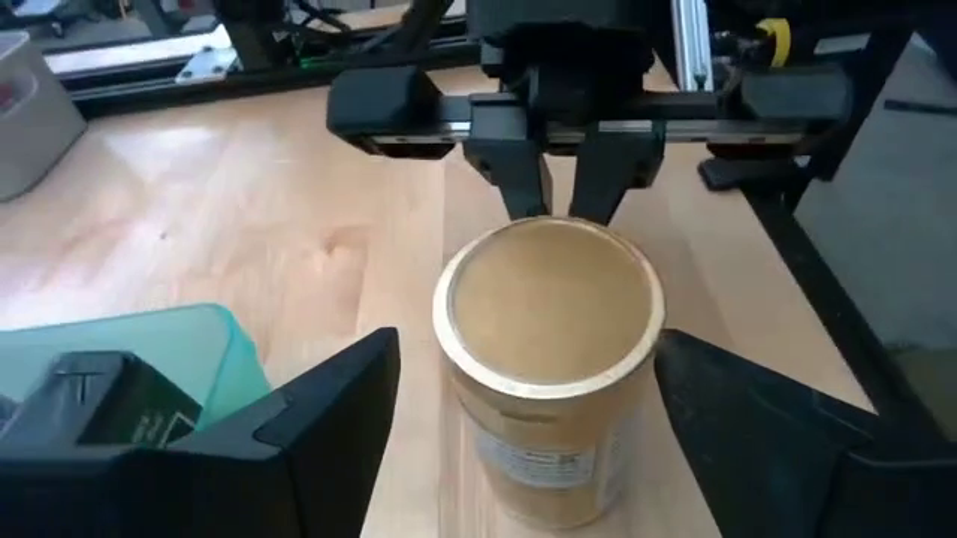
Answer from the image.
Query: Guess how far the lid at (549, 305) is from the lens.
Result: ~12.0 centimeters
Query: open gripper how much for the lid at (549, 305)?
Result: ~5.5 centimeters
